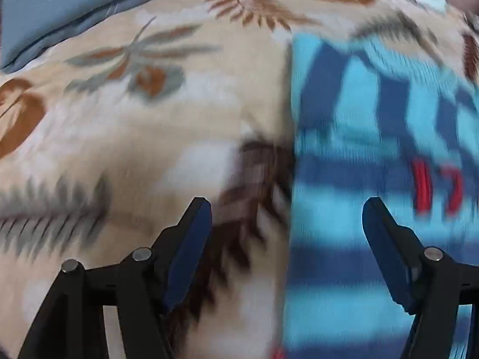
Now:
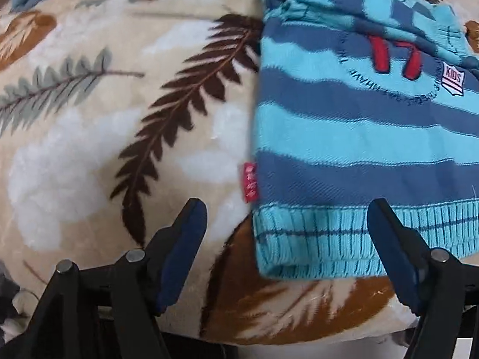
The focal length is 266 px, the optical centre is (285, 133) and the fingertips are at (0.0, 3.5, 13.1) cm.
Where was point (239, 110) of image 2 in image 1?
[266, 286]
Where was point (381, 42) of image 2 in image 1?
[424, 170]
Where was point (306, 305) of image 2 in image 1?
out of view
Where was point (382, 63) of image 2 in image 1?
[424, 199]
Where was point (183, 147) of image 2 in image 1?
[207, 330]
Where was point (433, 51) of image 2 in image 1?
[475, 171]
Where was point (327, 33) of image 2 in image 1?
[367, 165]
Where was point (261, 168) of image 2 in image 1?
[291, 354]
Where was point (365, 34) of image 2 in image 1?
[409, 162]
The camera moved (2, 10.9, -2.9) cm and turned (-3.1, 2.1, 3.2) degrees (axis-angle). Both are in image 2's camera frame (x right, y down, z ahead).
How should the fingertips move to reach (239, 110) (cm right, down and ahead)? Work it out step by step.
Match in image 1: (266, 286)
Lens distortion: too large to triangulate
Depth by eye ≈ 18.7 cm
Right of the camera = (x − centre x) × depth / focal length = (239 − 285) × 18.7 / 266 = -3.2 cm
Down from the camera = (y − centre y) × depth / focal length = (110 − 133) × 18.7 / 266 = -1.6 cm
Offset = (right, down, depth) − fingertips = (-3.2, -1.6, 18.7) − (0.0, 3.5, 13.1) = (-3.2, -5.1, 5.6) cm
If I closed now, would that point be between the fingertips? no
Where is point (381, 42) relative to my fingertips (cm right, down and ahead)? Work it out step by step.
Match in image 1: (424, 170)
Lens distortion: too large to triangulate
Depth by eye ≈ 24.0 cm
Right of the camera ≈ 9.6 cm
Down from the camera ≈ -9.0 cm
Offset = (right, down, depth) − fingertips = (9.6, -9.0, 24.0) − (0.0, 3.5, 13.1) = (9.6, -12.5, 10.9) cm
If I closed now, would that point be between the fingertips? no
